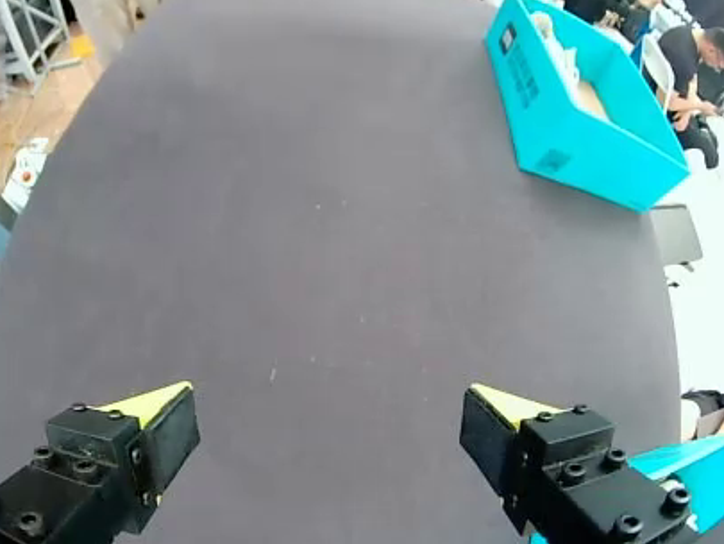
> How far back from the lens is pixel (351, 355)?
approximately 353 millimetres
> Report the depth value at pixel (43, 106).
approximately 1168 millimetres
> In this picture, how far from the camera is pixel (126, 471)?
approximately 64 millimetres
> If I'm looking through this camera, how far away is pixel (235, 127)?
approximately 423 millimetres
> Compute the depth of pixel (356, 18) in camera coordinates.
approximately 576 millimetres
